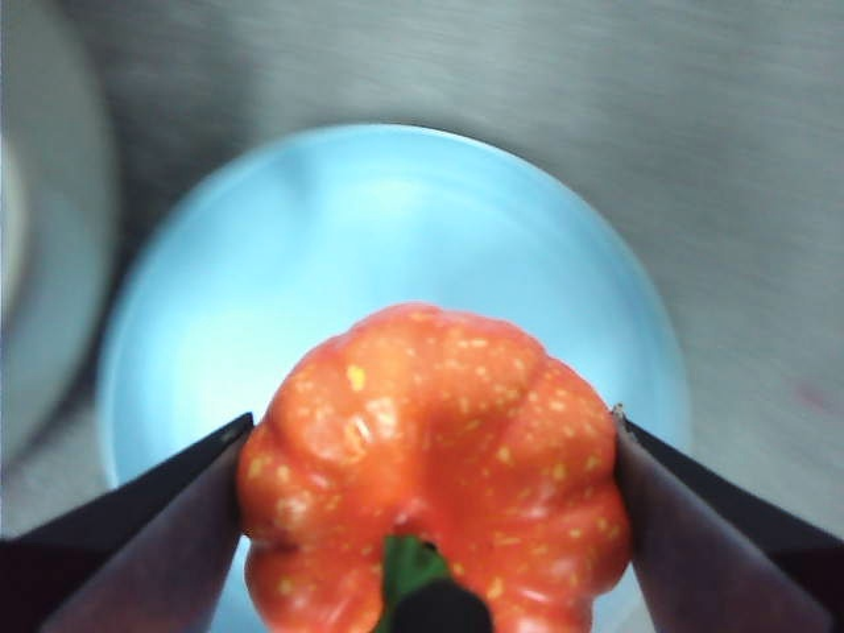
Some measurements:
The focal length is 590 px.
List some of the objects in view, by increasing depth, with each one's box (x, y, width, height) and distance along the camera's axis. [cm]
1. white bowl: [0, 0, 119, 463], 17.1 cm
2. light blue plate: [98, 125, 592, 359], 23.2 cm

